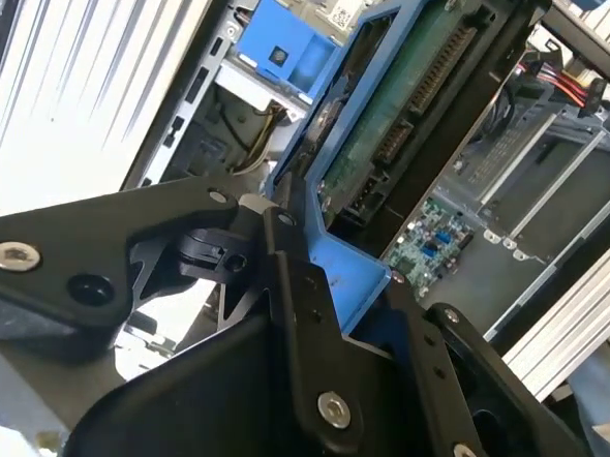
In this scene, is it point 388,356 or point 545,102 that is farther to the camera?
point 545,102

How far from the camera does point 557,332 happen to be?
57.9cm

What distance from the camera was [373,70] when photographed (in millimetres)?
152

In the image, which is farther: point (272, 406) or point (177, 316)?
point (177, 316)

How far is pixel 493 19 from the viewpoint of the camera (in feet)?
0.394

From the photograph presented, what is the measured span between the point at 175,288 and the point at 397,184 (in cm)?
7.7

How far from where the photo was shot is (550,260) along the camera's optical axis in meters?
0.350

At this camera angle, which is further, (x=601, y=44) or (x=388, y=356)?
(x=601, y=44)

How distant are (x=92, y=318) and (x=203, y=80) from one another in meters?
0.252

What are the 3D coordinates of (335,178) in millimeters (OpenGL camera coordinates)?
(11, 18, -150)

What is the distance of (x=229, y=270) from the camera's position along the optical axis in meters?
0.108

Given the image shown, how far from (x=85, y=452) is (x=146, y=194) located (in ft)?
0.189

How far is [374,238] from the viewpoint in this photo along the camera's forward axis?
13.9 cm

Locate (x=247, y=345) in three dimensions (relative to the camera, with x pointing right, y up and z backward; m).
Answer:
(-0.011, -0.022, -0.076)

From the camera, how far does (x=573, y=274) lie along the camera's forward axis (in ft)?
1.126

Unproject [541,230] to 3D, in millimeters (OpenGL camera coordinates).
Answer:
(230, -2, -394)

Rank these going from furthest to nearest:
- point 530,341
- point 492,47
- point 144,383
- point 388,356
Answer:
point 530,341
point 492,47
point 388,356
point 144,383

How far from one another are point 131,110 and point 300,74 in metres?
0.254

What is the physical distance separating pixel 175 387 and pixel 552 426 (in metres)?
0.081

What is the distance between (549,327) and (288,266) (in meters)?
0.612

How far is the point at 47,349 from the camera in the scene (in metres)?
0.063

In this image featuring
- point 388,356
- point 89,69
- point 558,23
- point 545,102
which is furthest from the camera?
point 89,69

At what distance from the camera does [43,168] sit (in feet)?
1.540
